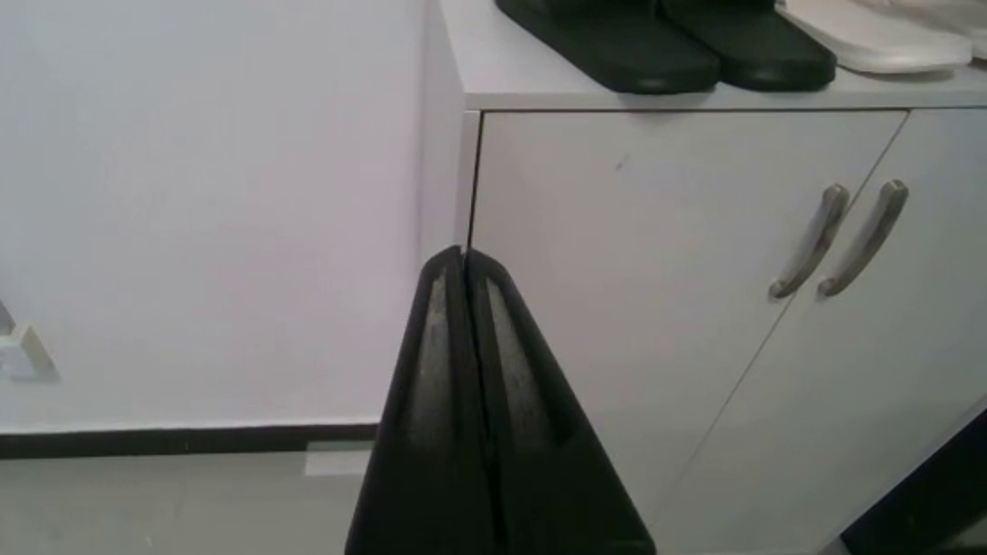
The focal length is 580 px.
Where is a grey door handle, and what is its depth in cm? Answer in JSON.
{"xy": [836, 197], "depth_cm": 31.2}
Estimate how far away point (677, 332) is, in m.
0.384
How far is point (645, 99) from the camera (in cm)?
26.9
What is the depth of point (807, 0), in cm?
33.9
